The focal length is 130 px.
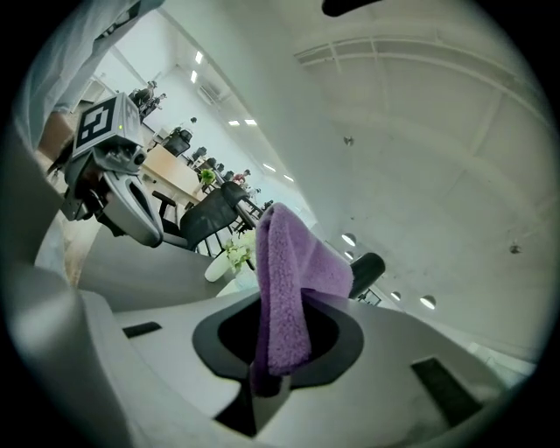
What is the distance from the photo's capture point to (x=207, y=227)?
3.139 feet

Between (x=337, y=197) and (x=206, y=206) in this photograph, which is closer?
(x=206, y=206)

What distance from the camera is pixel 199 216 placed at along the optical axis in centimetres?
102.8

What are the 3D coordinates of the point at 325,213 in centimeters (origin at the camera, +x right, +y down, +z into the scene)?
(164.8, -29.4, 484.4)

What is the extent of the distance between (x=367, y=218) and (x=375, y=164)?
191.8 cm

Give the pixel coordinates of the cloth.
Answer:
(285, 290)

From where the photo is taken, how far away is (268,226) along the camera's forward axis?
0.096m

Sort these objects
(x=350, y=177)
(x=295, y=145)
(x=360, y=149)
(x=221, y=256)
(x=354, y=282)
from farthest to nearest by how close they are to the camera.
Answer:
(x=350, y=177) > (x=295, y=145) > (x=360, y=149) > (x=221, y=256) > (x=354, y=282)

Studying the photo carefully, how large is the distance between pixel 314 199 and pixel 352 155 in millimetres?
1975

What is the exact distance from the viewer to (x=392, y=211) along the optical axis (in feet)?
8.961

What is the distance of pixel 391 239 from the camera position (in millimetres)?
3353

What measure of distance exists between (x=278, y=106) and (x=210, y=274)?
101.66 inches

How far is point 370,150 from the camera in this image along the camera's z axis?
2.034 metres

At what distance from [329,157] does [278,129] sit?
4.390ft

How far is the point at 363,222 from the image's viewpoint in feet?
12.811

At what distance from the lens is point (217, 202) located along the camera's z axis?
1.054 m

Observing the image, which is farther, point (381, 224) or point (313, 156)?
point (381, 224)

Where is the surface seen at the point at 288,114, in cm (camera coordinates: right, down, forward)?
(11.8, -189.8, 195.9)
